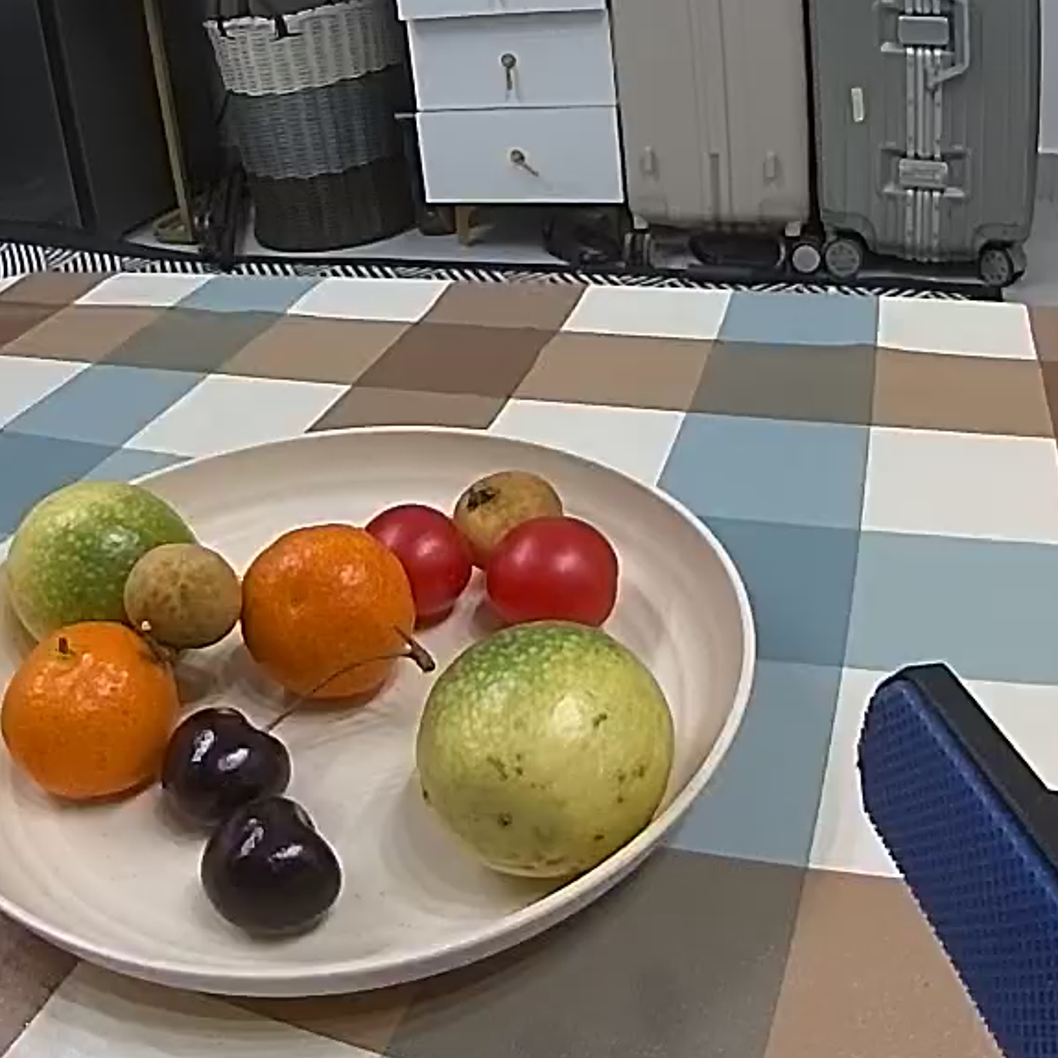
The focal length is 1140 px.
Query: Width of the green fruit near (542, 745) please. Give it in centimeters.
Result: 5.1 cm.
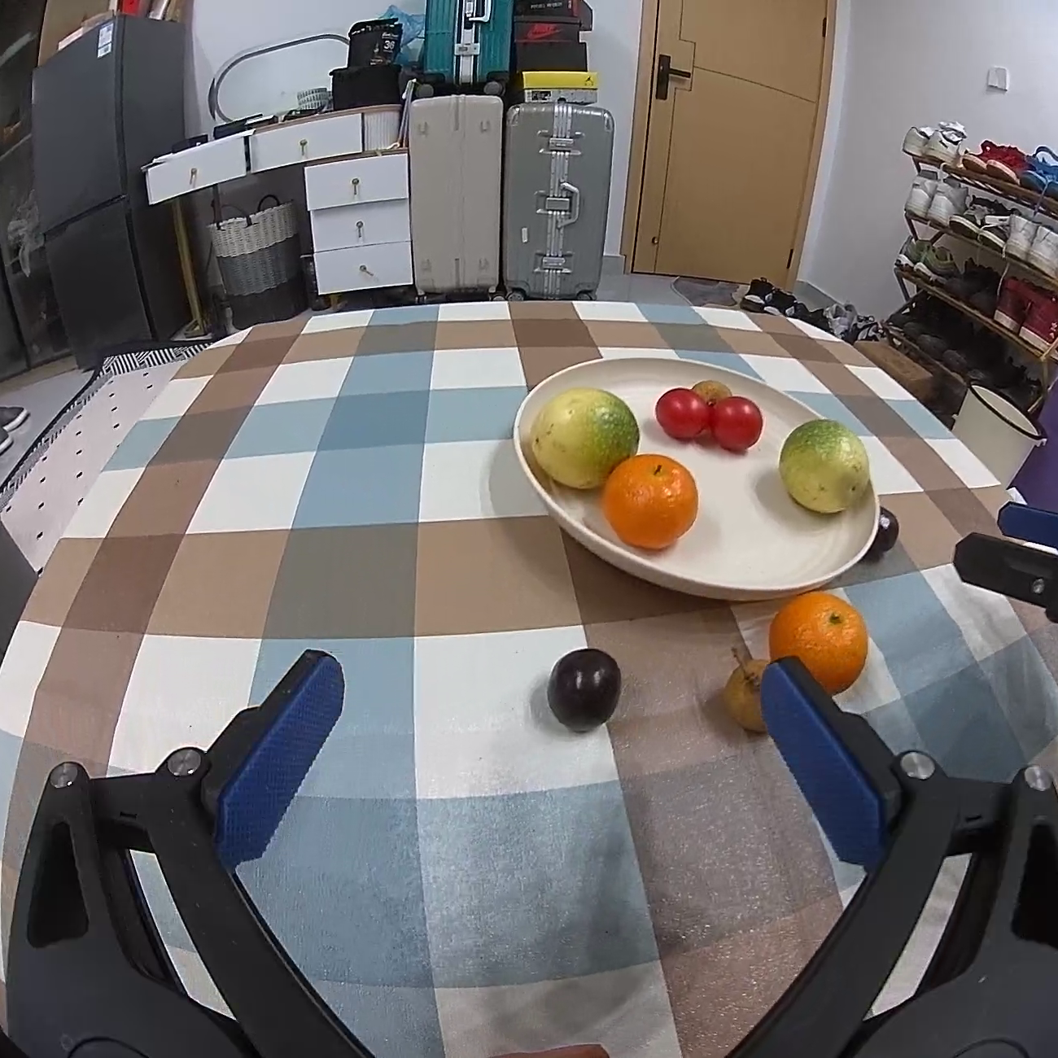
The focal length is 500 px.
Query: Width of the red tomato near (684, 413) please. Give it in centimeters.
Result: 3.5 cm.
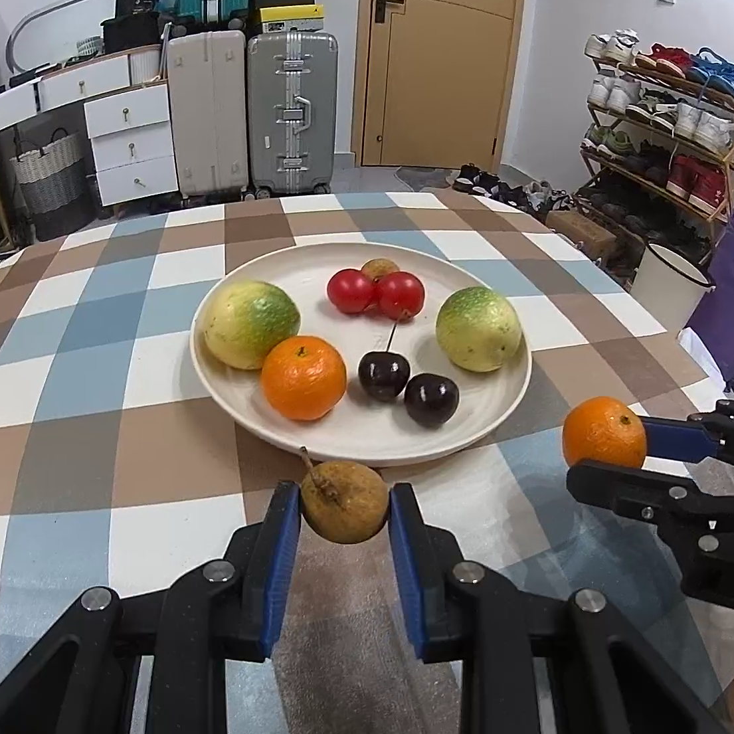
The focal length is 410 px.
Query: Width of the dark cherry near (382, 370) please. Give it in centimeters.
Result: 3.0 cm.
